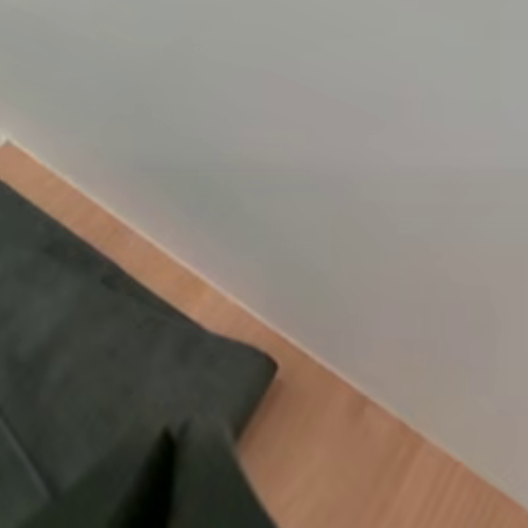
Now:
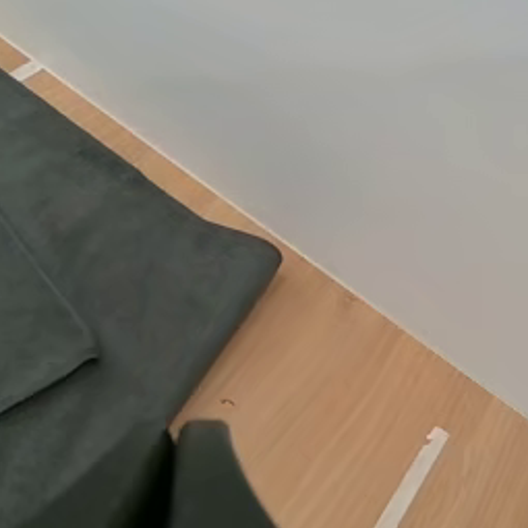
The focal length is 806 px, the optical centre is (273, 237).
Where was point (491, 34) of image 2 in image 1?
[490, 147]
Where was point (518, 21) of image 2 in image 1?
[523, 135]
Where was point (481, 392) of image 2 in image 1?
[518, 511]
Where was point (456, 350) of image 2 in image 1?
[486, 464]
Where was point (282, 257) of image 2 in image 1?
[277, 363]
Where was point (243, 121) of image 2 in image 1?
[218, 211]
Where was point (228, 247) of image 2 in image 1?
[213, 357]
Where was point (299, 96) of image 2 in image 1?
[274, 193]
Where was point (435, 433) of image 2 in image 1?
out of view
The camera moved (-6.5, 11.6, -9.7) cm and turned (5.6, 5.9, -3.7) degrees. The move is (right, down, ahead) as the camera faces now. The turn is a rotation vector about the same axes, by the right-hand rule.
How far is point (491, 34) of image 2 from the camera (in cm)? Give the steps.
In image 1: (490, 147)
Lens distortion: small
Without the rotation = (490, 147) rotated by (-5.6, -5.9, 3.7) degrees = (405, 238)
Parallax in y = 238 - 34 = 204 px
Pixels from centre = 238 - 237 = 1 px
Depth = (focal length · move down - pixels from centre · move ahead) / parallax = (806 · 11.6 - 1 · (-9.7)) / 204 = (9349.6 - (-9.7)) / 204 = 9359.3 / 204 = 45.9 cm
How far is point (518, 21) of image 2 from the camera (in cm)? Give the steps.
In image 1: (523, 135)
Lens distortion: small
Without the rotation = (523, 135) rotated by (-5.6, -5.9, 3.7) degrees = (437, 229)
Parallax in y = 229 - 21 = 208 px
Pixels from centre = 229 - 237 = -8 px
Depth = (focal length · move down - pixels from centre · move ahead) / parallax = (806 · 11.6 - (-8) · (-9.7)) / 208 = (9349.6 - 77.6) / 208 = 9272 / 208 = 44.6 cm
